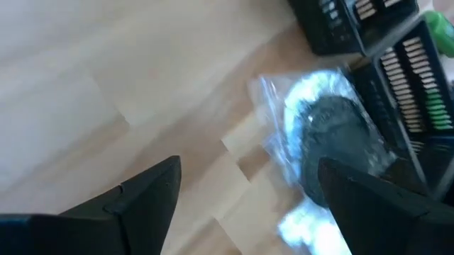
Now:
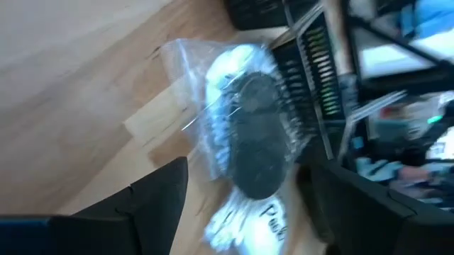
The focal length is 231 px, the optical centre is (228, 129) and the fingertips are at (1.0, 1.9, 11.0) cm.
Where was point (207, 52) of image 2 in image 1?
[284, 83]
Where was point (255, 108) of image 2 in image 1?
[328, 127]
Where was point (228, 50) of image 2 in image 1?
[304, 79]
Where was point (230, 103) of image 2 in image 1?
[304, 124]
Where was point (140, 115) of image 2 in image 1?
[233, 133]
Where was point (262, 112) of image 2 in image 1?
[335, 131]
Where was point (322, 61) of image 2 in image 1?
[424, 72]
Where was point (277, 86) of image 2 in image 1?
[354, 106]
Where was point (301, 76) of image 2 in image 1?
[380, 94]
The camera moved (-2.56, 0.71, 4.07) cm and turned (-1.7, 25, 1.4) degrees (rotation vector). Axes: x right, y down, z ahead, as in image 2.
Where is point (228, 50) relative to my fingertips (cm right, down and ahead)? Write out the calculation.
Same point in image 1: (304, 79)
Lens distortion: small
With the camera's turn undone = (304, 79) rotated by (1.7, -25, -1.4) degrees = (199, 73)
Shift in x = 199 - 228 = -29 px
Pixels from centre = 199 - 228 = -29 px
Depth = (focal length · move right - pixels from centre · move ahead) / shift = (231 · (-2.56) - (-29) · 4.07) / (-29) = (-591.36 - (-118.03)) / (-29) = -473.33 / (-29) = 16.3 cm
Right of the camera = (x - centre x) · depth / focal length = (228 - 228) · 16.3 / 231 = 0.0 cm
Down from the camera = (y - centre y) · depth / focal length = (50 - 129) · 16.3 / 231 = -5.6 cm
Offset = (right, down, depth) - fingertips = (0.0, -5.6, 16.3) - (1.0, 1.9, 11.0) = (-1.0, -7.5, 5.3) cm
Between the fingers? no
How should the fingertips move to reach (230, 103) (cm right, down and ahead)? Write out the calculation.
Same point in image 1: (304, 124)
Lens distortion: small
With the camera's turn undone = (304, 124) rotated by (1.7, -25, -1.4) degrees = (200, 117)
Shift in x = 200 - 230 = -30 px
Pixels from centre = 200 - 228 = -28 px
Depth = (focal length · move right - pixels from centre · move ahead) / shift = (231 · (-2.56) - (-28) · 4.07) / (-30) = (-591.36 - (-113.96)) / (-30) = -477.4 / (-30) = 15.9 cm
Right of the camera = (x - centre x) · depth / focal length = (230 - 228) · 15.9 / 231 = 0.1 cm
Down from the camera = (y - centre y) · depth / focal length = (103 - 129) · 15.9 / 231 = -1.8 cm
Offset = (right, down, depth) - fingertips = (0.1, -1.8, 15.9) - (1.0, 1.9, 11.0) = (-0.9, -3.7, 4.9) cm
Between the fingers? no
